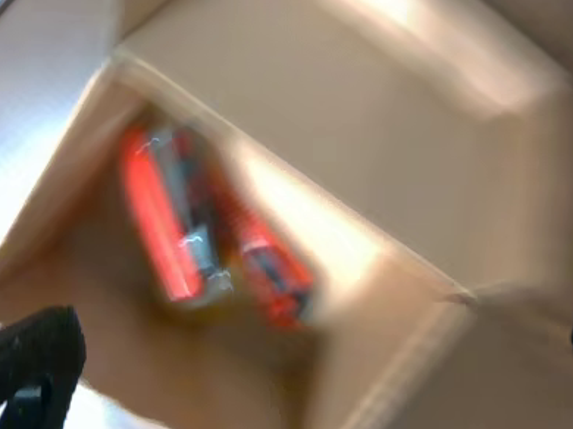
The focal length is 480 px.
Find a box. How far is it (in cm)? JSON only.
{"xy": [376, 103], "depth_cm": 24.6}
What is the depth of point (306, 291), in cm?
31.4
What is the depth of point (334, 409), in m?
0.26
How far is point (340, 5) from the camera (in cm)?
27.5
